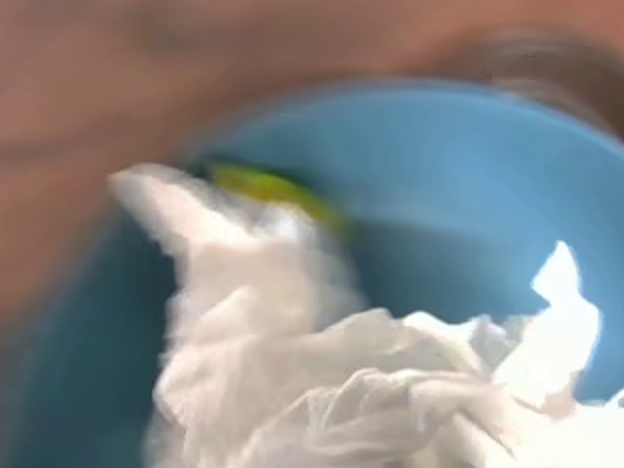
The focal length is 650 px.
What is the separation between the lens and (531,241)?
0.631 feet

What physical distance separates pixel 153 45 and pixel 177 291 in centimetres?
11.0

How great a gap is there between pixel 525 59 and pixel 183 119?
12.8 cm

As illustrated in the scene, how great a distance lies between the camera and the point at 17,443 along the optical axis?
173 millimetres

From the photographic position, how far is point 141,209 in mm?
189

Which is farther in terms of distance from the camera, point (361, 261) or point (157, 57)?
point (157, 57)

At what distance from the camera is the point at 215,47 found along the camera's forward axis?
0.260 metres

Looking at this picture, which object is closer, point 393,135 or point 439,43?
point 393,135

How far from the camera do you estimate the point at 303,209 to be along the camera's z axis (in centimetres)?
19.7

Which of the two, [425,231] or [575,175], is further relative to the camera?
[425,231]

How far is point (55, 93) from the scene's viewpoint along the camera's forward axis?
10.34 inches

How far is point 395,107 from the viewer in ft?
0.606

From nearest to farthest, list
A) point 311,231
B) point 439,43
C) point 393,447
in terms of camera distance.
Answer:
point 393,447
point 311,231
point 439,43

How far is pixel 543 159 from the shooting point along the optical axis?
178mm

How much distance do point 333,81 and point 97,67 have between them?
90mm

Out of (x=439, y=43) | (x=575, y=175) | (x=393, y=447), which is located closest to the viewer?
(x=393, y=447)

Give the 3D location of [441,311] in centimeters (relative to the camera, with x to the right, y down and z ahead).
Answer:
(4.1, 2.5, 20.3)

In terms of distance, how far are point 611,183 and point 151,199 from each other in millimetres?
127

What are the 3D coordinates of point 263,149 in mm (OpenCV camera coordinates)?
(-13, -24, 192)

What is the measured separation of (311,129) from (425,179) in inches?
1.47

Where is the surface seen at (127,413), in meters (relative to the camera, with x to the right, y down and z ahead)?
(-0.053, 0.052, 0.196)

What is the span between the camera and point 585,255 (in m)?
0.180

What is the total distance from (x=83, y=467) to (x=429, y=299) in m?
0.110
